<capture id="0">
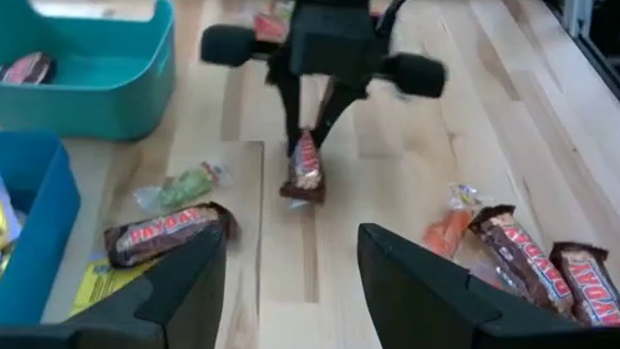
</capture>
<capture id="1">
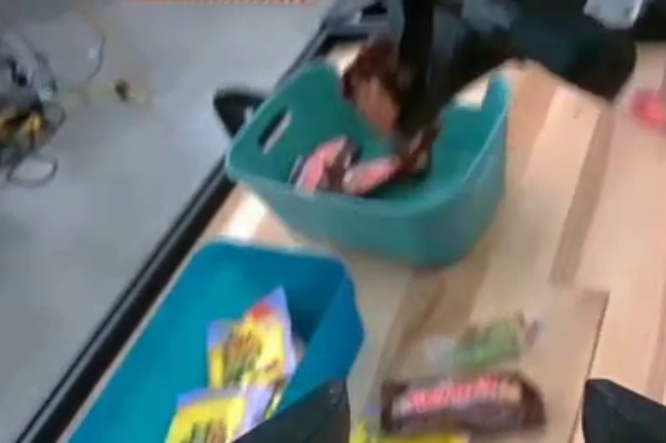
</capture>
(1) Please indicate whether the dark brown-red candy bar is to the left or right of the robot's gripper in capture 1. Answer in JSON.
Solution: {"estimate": "right"}
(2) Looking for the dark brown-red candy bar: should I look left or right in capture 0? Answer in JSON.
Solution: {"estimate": "left"}
